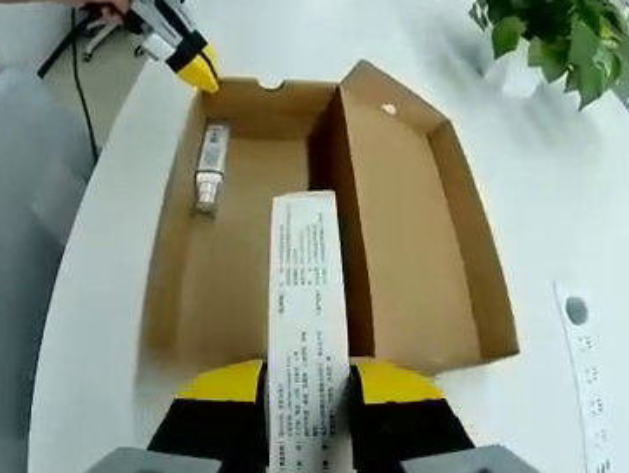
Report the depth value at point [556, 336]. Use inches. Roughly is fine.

Depth: 14 in.

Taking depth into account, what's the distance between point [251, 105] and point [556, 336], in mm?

~447 mm

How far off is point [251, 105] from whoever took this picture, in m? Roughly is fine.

It's roughly 0.39 m from the lens.

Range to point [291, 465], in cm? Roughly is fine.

The camera is 10 cm from point [291, 465].

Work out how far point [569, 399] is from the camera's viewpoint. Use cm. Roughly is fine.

The depth is 31 cm.

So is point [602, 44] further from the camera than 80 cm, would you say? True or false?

False

